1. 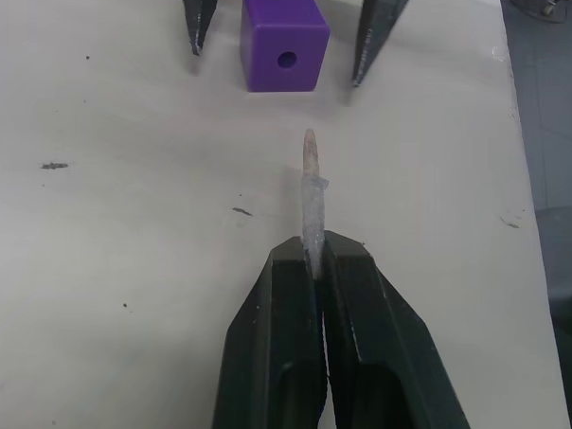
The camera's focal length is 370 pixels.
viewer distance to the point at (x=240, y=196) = 0.118 meters.
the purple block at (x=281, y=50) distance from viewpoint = 0.136 meters.
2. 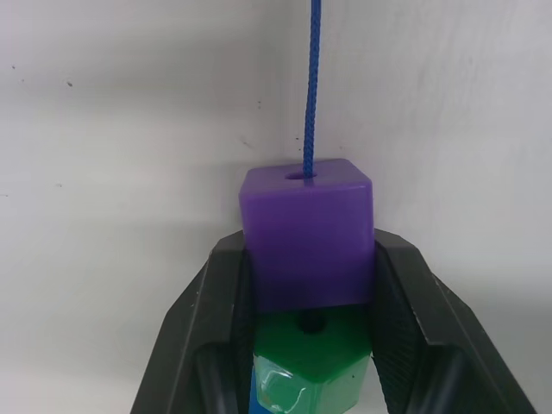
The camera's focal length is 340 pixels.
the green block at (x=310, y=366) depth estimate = 0.079 meters.
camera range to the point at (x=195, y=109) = 0.091 meters.
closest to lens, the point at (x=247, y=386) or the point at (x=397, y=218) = The point at (x=247, y=386).
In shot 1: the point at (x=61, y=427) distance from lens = 0.080 meters.
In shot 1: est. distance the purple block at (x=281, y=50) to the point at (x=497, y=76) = 0.116 meters.
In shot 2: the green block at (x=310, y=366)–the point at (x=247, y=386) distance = 0.016 meters.
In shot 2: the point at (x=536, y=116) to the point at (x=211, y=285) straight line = 0.088 meters.
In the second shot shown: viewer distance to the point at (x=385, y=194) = 0.095 meters.
